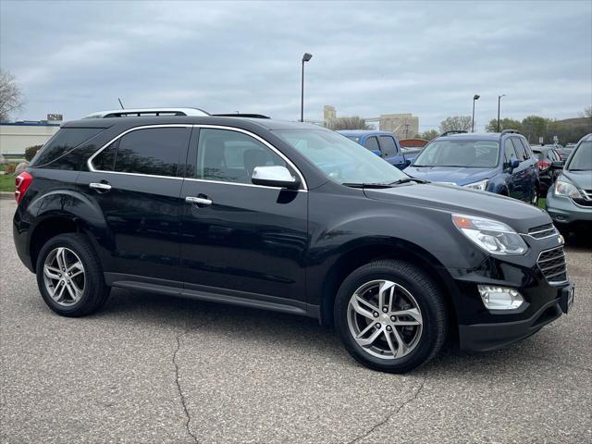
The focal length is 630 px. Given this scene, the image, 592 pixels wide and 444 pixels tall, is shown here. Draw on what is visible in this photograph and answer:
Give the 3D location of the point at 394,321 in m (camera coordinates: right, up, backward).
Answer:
(0.67, -0.68, -4.26)

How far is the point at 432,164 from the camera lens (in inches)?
420

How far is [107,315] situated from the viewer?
5.79 meters

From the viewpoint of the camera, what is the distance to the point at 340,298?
14.4ft

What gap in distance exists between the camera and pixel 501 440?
333 centimetres

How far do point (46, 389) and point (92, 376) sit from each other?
322 millimetres

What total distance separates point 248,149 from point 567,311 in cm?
265

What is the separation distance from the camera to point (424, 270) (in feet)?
13.9

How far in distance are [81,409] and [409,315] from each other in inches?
84.6

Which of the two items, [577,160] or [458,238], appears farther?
[577,160]

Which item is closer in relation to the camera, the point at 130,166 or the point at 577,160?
the point at 130,166

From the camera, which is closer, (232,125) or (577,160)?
(232,125)

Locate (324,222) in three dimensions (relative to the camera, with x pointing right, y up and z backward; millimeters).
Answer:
(202, -3, -4469)

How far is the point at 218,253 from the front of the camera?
4.85 metres

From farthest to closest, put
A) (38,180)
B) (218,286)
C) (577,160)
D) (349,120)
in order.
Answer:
(349,120)
(577,160)
(38,180)
(218,286)

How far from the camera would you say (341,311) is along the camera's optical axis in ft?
14.4

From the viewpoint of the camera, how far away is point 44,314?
5.82 metres

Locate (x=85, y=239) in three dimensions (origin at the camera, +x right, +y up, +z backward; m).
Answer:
(-1.88, -0.15, -5.57)

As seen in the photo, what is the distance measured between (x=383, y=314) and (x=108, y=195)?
103 inches

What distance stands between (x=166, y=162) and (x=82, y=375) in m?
1.86

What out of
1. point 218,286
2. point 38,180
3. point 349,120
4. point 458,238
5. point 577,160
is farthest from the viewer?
point 349,120

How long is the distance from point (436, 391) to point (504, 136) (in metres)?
8.09

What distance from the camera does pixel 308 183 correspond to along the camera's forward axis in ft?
15.2
